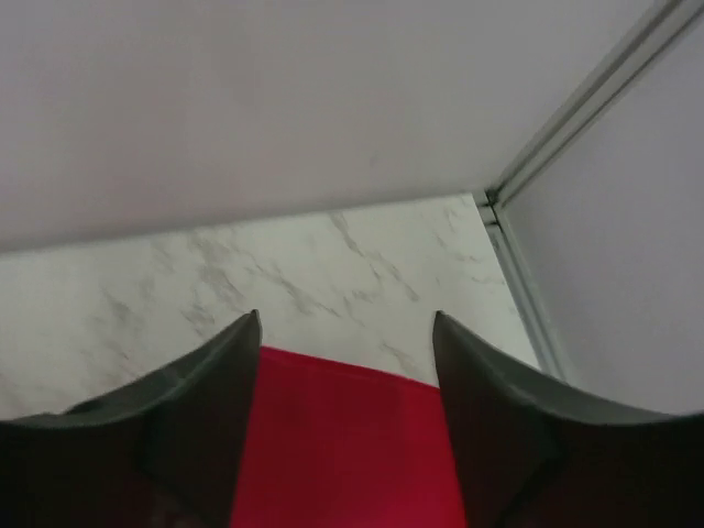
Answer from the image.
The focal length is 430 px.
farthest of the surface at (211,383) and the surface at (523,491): the surface at (211,383)
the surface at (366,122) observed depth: 0.411 m
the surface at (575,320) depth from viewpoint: 0.534 m
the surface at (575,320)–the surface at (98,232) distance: 0.567 m
